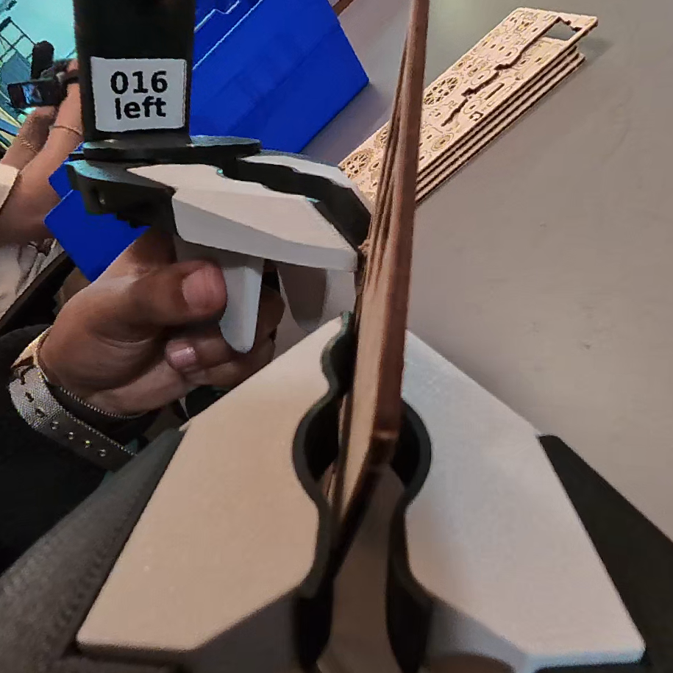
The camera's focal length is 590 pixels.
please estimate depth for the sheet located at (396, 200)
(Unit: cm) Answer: roughly 8.4 cm
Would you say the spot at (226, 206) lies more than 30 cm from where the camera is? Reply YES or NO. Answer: NO
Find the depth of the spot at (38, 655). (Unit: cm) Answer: roughly 6.3 cm
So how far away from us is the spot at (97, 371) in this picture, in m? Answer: roughly 0.258 m
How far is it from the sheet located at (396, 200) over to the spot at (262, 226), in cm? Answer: roughly 9.1 cm
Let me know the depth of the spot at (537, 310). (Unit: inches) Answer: roughly 8.9 in
